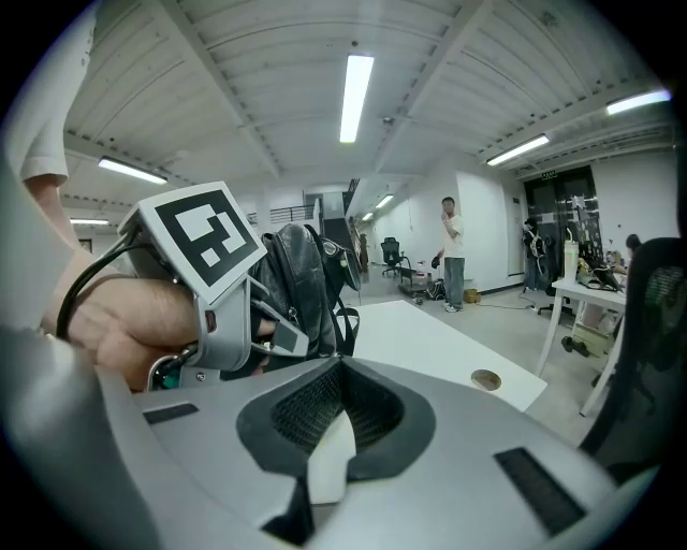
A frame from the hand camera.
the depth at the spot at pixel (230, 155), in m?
Its depth is about 2.029 m.
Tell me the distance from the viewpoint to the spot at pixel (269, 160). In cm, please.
It's roughly 229.9 cm from the lens.
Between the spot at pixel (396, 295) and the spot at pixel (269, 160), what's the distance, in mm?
About 3568 mm.
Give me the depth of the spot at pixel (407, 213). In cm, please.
Approximately 431.1 cm.
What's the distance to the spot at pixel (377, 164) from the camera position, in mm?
The depth is 2820 mm.
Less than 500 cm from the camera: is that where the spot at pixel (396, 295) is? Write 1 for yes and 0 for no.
1
